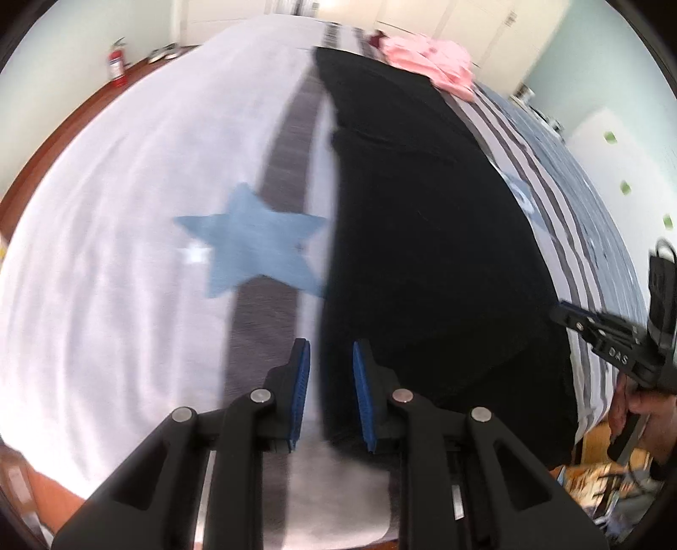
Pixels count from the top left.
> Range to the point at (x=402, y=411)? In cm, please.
7.1
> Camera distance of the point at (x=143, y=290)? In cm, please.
12.9
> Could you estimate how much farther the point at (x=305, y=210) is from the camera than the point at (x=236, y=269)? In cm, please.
3.6
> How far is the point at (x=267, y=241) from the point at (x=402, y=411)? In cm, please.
13.3
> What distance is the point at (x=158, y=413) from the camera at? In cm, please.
9.9
